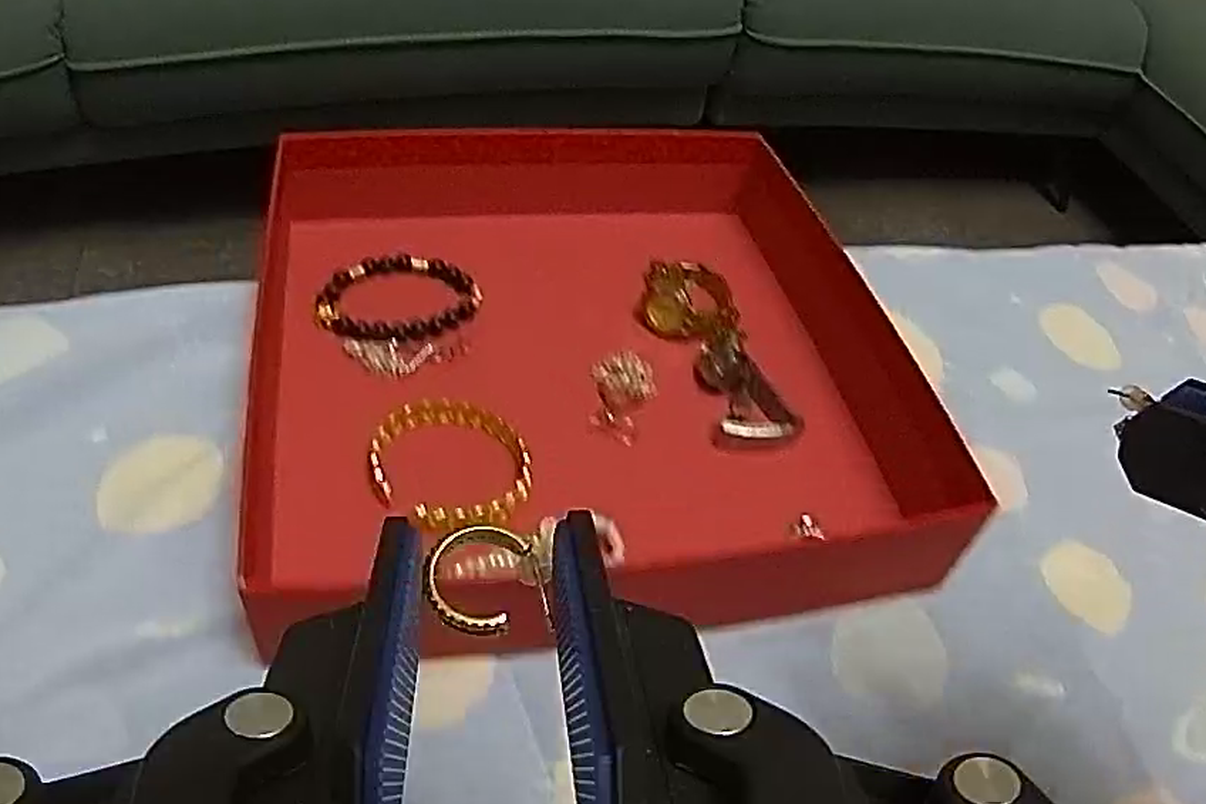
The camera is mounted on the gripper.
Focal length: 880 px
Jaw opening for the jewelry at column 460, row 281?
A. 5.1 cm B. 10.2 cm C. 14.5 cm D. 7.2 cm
D. 7.2 cm
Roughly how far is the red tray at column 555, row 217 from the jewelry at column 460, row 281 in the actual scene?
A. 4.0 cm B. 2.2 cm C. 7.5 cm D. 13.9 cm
C. 7.5 cm
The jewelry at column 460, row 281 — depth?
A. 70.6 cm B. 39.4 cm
B. 39.4 cm
